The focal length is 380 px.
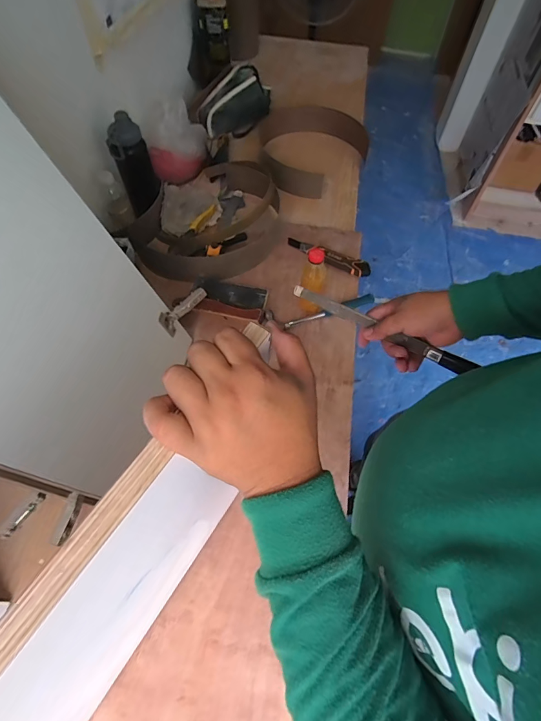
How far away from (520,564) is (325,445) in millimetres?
534

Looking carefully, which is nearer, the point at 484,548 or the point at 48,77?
the point at 484,548

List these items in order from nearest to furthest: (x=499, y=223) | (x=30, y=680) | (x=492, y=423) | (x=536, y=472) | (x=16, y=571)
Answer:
(x=536, y=472)
(x=492, y=423)
(x=30, y=680)
(x=16, y=571)
(x=499, y=223)

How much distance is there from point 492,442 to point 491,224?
1.968m

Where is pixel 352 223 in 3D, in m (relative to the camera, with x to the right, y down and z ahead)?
(0.232, -0.385, 1.038)

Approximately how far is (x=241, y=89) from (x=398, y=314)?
1.050m

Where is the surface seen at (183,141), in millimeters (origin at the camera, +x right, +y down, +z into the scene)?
(-230, -584, 991)

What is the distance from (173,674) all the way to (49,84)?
1.039 m

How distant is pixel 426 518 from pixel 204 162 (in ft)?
3.494

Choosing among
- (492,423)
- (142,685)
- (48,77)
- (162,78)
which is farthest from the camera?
(162,78)

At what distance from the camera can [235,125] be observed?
3.930 feet

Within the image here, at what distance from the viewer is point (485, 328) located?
0.431 metres

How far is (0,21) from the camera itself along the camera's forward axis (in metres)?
0.649

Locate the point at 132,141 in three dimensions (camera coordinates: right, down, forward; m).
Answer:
(-0.303, -0.487, 0.834)

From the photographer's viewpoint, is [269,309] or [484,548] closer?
[484,548]

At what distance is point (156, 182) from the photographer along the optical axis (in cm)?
96.6

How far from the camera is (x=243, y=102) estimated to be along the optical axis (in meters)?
1.168

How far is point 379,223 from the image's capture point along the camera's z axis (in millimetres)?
1849

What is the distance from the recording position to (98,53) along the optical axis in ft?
2.597

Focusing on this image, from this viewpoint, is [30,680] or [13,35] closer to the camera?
[30,680]

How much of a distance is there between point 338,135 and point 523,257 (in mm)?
1095

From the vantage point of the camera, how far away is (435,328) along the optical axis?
0.455 meters

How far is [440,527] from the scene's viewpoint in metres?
0.248
